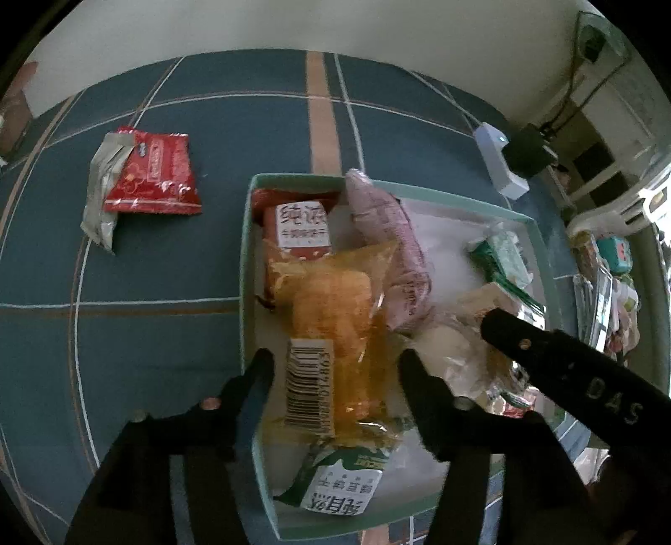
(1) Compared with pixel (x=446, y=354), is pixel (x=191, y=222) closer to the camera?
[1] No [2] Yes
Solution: 1
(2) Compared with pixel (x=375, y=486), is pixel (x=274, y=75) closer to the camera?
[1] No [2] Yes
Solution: 1
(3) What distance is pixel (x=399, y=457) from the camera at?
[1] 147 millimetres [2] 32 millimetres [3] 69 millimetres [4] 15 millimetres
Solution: 1
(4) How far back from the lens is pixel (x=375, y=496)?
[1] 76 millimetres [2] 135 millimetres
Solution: 2
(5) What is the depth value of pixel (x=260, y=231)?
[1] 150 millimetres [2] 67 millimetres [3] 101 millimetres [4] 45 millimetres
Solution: 1
